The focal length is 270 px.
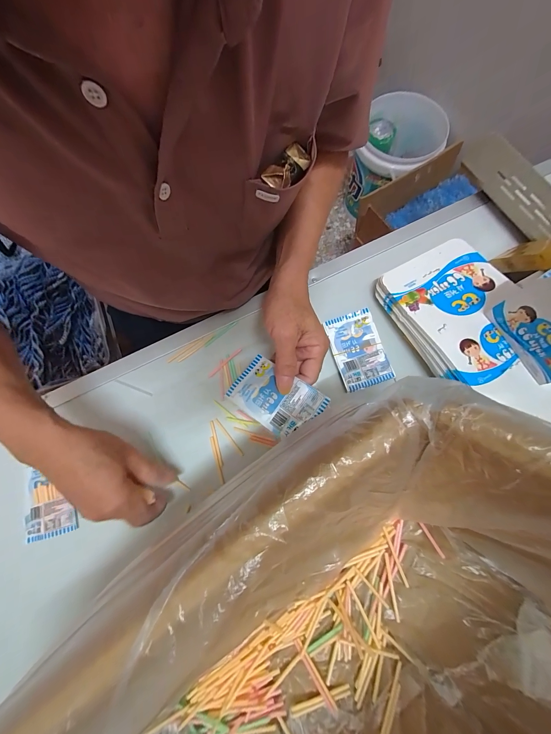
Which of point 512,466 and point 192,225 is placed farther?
point 192,225

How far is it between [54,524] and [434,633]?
0.450 meters

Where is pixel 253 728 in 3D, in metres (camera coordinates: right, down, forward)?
(-0.022, 0.359, 0.265)

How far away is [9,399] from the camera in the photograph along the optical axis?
25.5cm

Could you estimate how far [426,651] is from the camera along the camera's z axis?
25.8 cm

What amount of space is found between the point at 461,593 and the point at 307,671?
18.3 cm

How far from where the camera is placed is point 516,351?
312mm

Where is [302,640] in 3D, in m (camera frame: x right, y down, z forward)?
(0.029, 0.300, 0.293)

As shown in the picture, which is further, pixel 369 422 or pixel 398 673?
pixel 398 673

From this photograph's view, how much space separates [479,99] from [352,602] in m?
1.525

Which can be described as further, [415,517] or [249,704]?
[249,704]

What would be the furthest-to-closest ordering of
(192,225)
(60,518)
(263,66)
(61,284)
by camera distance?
(61,284), (60,518), (192,225), (263,66)

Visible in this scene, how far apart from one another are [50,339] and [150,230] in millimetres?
380

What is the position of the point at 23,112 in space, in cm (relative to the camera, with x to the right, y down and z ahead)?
(-12.8, -12.8, 13.5)

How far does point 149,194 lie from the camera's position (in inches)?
7.35

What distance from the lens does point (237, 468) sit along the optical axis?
1.158ft

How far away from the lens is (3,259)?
18.69 inches

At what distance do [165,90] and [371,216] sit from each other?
74.7 centimetres

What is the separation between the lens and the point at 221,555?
0.452ft

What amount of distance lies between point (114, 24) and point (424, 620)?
49.8cm

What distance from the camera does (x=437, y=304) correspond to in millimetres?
349

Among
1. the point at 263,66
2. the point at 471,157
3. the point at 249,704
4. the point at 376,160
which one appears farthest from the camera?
the point at 376,160

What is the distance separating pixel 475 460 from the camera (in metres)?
0.146
